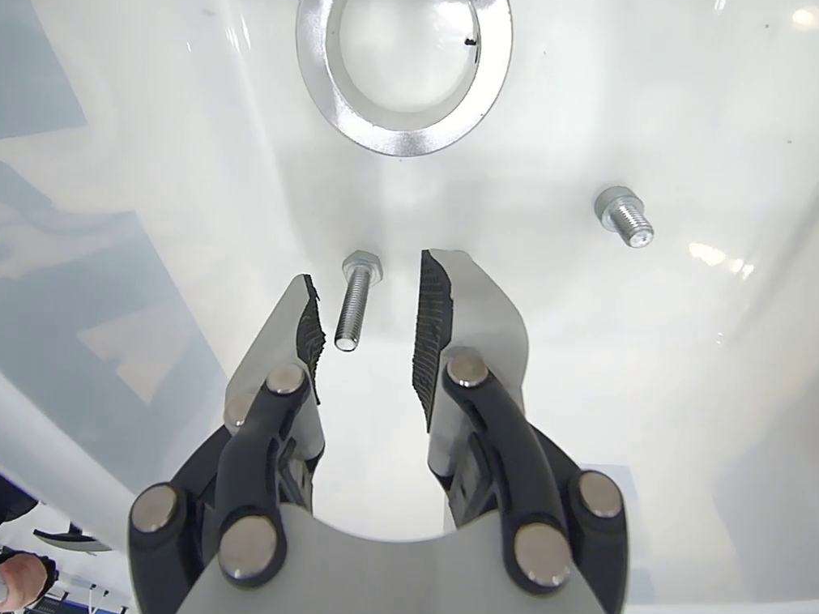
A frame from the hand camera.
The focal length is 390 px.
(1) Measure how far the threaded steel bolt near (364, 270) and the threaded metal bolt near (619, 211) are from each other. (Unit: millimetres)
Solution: 85
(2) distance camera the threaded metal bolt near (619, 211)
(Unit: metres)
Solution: 0.110
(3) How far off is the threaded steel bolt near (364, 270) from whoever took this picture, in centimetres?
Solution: 14.1
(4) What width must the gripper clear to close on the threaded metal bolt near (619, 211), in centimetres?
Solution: 1.3
